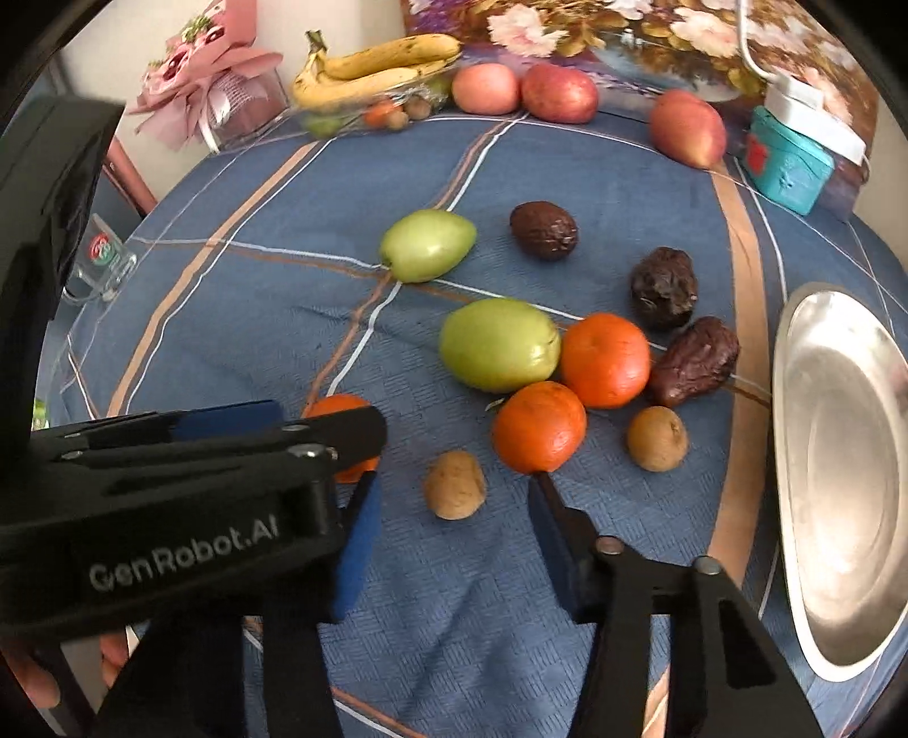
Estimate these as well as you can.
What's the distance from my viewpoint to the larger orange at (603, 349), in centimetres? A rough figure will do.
Estimated at 12 cm.
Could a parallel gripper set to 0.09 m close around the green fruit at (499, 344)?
Yes.
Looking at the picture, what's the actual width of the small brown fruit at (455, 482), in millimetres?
22 mm or so.
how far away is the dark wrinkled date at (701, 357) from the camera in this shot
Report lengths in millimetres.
I'd say 117 mm.
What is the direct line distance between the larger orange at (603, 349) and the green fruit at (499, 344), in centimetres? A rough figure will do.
I get 4 cm.
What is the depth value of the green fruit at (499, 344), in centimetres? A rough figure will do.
13 cm, roughly.
